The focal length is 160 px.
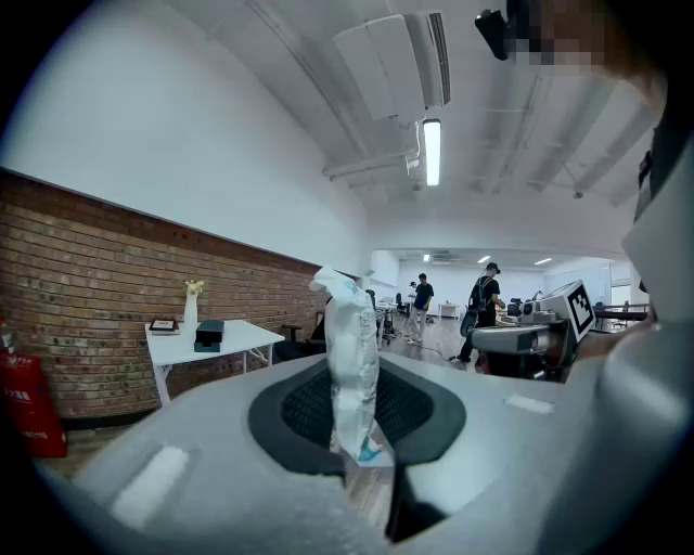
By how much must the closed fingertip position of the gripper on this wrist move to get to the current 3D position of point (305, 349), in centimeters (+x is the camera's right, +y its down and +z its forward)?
(-46.4, 72.5, 147.0)

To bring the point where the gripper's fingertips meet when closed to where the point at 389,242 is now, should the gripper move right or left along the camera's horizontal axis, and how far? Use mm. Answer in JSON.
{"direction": "right", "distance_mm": 891}

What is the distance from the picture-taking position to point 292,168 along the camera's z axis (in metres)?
1.61

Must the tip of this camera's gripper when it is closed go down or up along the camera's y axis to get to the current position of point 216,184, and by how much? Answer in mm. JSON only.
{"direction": "up", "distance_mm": 726}

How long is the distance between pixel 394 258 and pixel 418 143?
16.163 ft

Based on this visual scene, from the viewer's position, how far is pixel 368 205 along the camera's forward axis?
376.4cm

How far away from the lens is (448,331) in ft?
14.63

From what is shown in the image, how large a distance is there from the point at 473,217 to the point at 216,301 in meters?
4.22

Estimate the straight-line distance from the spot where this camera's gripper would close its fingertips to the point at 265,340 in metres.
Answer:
1.07

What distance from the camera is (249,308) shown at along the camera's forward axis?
1423 mm

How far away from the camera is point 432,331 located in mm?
4539

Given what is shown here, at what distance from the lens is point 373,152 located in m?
2.23

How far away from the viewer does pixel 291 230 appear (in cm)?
170.8

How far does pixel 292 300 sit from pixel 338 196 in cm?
184.9

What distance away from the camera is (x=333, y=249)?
8.359 feet

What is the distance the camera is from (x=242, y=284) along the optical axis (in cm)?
134.9

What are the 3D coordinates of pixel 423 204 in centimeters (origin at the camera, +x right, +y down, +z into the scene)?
(164.1, -156.4, 327.4)

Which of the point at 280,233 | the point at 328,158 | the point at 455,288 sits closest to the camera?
the point at 280,233

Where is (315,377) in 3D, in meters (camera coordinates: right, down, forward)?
(-0.015, 0.045, 0.063)

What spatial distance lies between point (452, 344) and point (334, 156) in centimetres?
449.9

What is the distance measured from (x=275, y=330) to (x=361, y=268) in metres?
2.37

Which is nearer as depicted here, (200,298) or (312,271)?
(200,298)

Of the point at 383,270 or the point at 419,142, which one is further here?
the point at 383,270

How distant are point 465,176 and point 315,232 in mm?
2914

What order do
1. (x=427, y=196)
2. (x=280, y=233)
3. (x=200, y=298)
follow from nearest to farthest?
(x=200, y=298) → (x=280, y=233) → (x=427, y=196)

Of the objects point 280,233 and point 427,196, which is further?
point 427,196

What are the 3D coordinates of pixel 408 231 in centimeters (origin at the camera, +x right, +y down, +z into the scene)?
(127.7, -94.2, 336.2)
